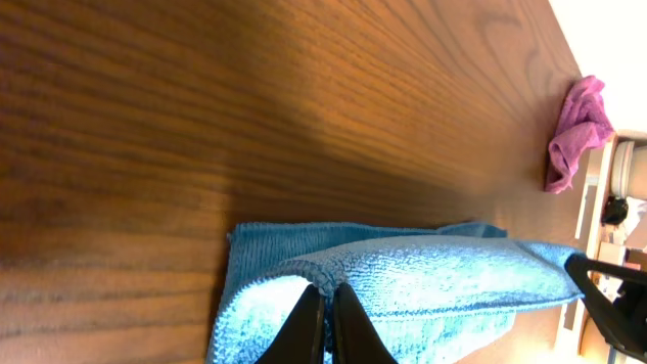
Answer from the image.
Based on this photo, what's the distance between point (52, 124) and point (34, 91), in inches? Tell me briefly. distance from point (52, 124) to point (34, 91) is roughly 0.4 inches
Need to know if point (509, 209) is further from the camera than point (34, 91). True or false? true
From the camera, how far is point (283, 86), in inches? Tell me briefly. Point (283, 86) appears at a camera distance of 5.8 inches.
